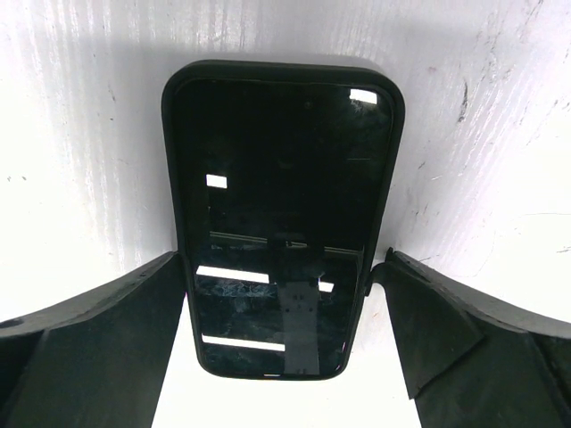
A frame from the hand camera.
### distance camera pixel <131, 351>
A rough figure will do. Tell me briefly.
Maybe 10 centimeters.

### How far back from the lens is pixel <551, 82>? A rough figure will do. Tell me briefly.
It's roughly 11 centimeters from the lens.

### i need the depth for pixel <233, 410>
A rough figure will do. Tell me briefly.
21 centimeters, roughly.

